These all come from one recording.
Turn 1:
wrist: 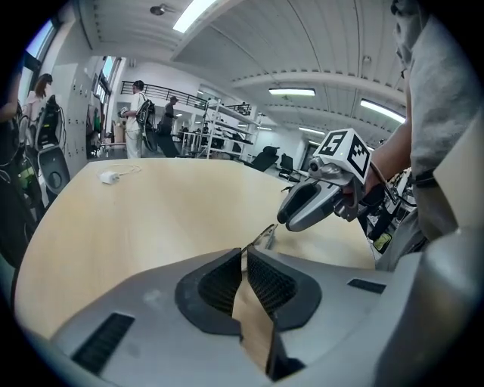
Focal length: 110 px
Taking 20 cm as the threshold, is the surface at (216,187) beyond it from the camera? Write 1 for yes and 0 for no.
1
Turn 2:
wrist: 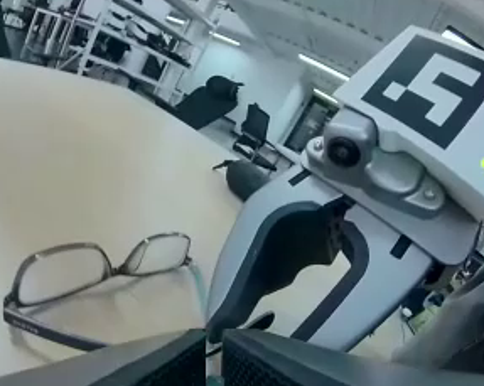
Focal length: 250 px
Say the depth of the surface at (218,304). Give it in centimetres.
Approximately 12.6 cm.
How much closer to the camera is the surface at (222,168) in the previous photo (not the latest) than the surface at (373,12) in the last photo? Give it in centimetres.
220.8 cm.
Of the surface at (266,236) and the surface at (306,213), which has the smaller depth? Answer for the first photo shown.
The surface at (306,213).
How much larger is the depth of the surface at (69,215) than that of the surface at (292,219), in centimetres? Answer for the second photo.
Approximately 4.4 cm.
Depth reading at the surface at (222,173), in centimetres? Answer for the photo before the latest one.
Approximately 59.4 cm.
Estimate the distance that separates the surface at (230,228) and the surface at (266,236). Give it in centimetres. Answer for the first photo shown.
Approximately 7.5 cm.
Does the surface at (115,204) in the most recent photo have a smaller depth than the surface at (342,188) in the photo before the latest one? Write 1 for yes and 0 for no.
0
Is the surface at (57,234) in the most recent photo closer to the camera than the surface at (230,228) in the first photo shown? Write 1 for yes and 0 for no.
1
